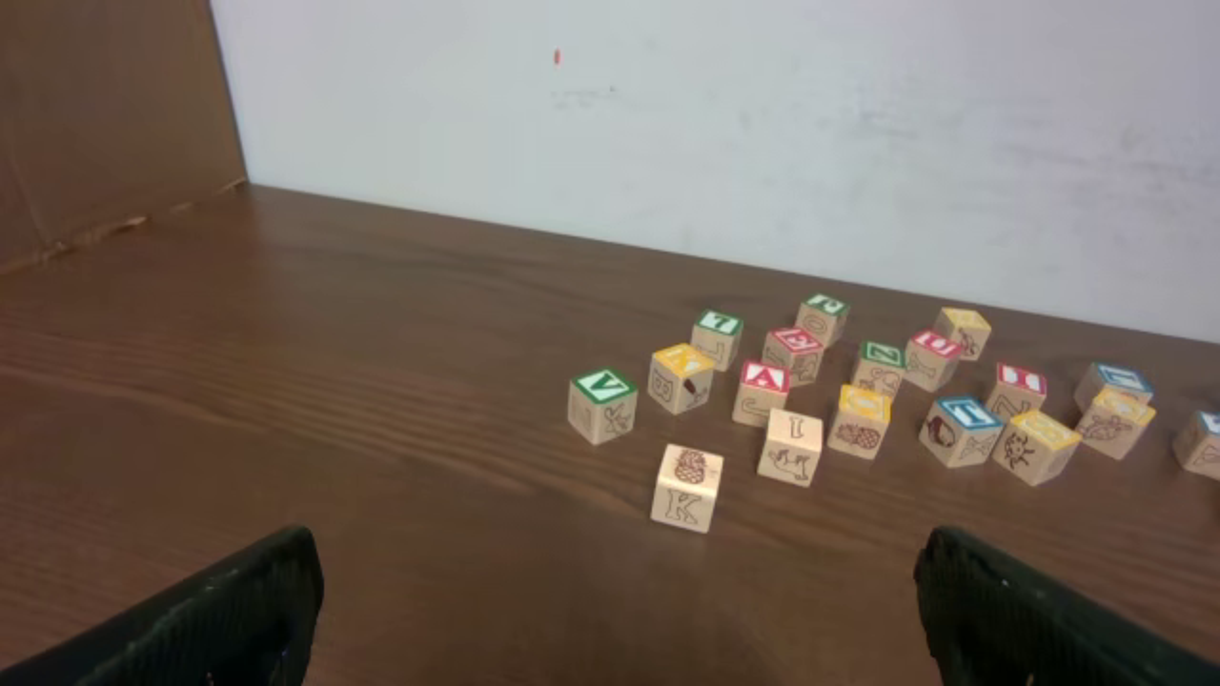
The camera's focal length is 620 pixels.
**open gripper how much for the yellow-topped cube located at <681, 374>? In centimetres, please. Number only.**
4.2

**Looking at the picture, what's the actual width of the block located at <765, 389>? In centimetres, please. Number only.**
2.9

**Could you estimate how far the yellow-topped cube located at <681, 374> is from the camera? In centimetres, please. Number only.**
38.6

**Depth of the block located at <765, 389> from the viewer? In centimetres, please. Number only.**
38.4

